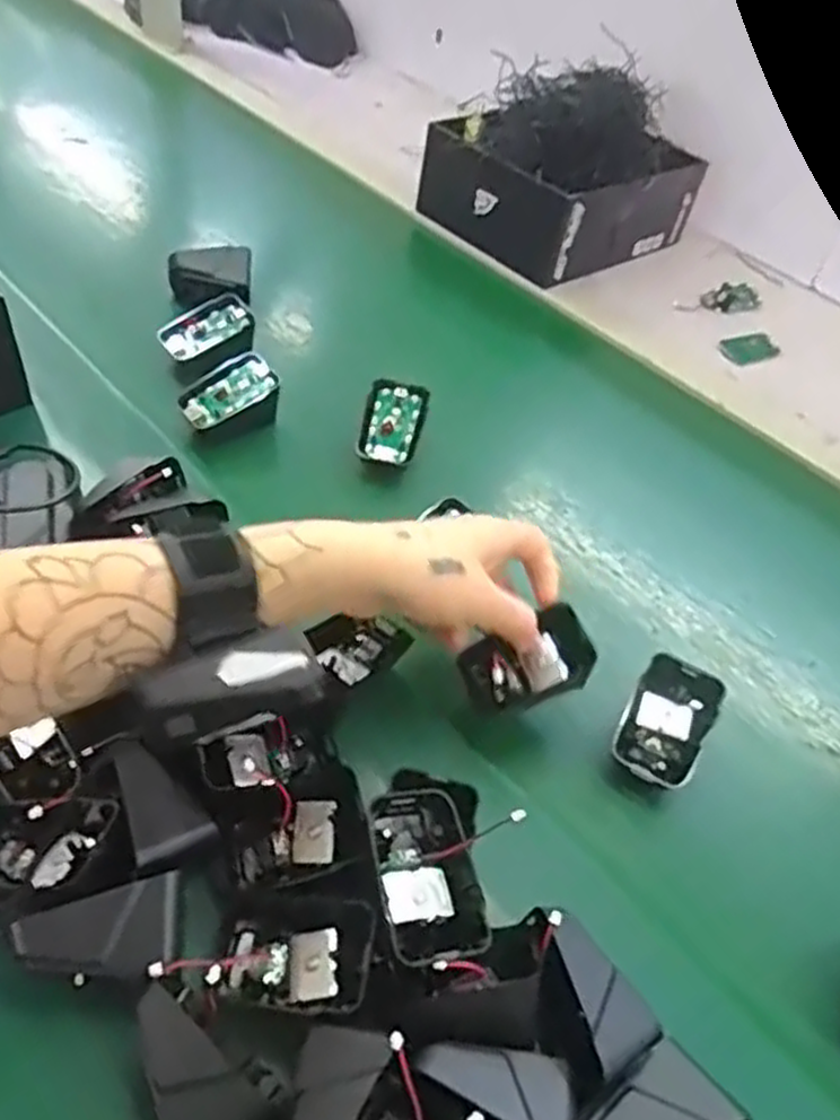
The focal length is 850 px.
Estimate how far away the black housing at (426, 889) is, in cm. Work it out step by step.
Opposite edges: (397, 775), (417, 967)
True size ≈ 8.3 cm
Size in the image = √((417 - 397)² + (967 - 775)²) = 193 px
Depth = focal length · true size / size in the image = 850 · 8.3 / 193 = 36.6 cm
